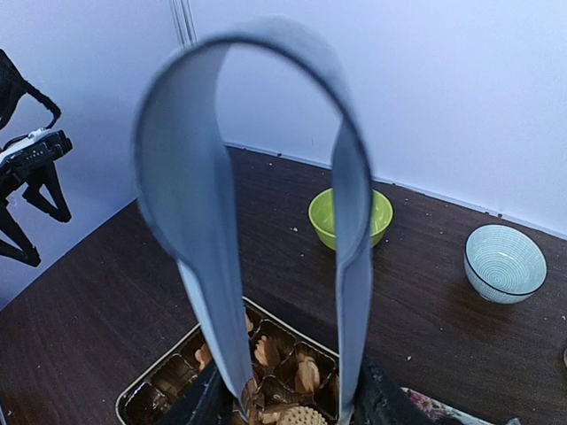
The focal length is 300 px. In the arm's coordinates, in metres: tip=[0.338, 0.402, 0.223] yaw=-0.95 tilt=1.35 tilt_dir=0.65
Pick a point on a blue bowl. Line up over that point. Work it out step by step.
Blue bowl: at (505, 261)
Where the gripper would land: below the picture
Error right in the picture ≈ 0.257 m
Error up in the picture ≈ 0.173 m
Picture right, in the arm's axes = (cos(yaw), sin(yaw)) = (cos(-0.95), sin(-0.95)) = (0.582, -0.813)
Picture up, in the arm's axes = (-sin(yaw), cos(yaw)) = (0.813, 0.582)
Move = error right × picture right + error up × picture up = 0.257 × (0.582, -0.813) + 0.173 × (0.813, 0.582) = (0.290, -0.108) m
Target = tip + move = (0.338, 0.402) + (0.290, -0.108) = (0.628, 0.294) m
Length of the move = √(0.290² + (-0.108)²) = 0.309 m
Lined up before the move (within 0.02 m)? 0.309 ≥ 0.02, so no
